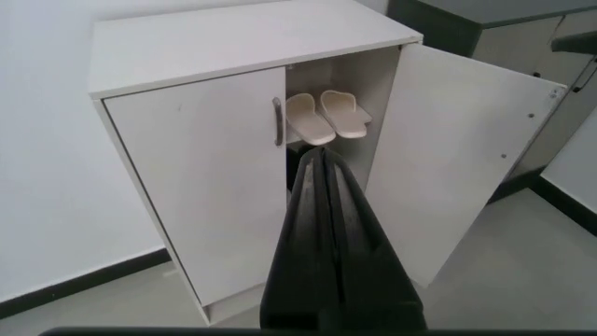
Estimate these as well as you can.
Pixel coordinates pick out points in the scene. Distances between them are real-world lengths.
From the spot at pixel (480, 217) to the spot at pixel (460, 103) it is 37.7 inches.
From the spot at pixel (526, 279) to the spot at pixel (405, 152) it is 36.3 inches.
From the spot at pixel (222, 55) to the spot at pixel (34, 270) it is 37.5 inches.
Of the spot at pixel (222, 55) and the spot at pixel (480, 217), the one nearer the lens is the spot at pixel (222, 55).
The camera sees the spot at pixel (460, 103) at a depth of 24.5 inches.
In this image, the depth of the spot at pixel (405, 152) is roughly 30.2 inches.
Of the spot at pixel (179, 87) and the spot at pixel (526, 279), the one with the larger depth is the spot at pixel (526, 279).
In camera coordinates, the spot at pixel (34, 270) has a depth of 36.5 inches.
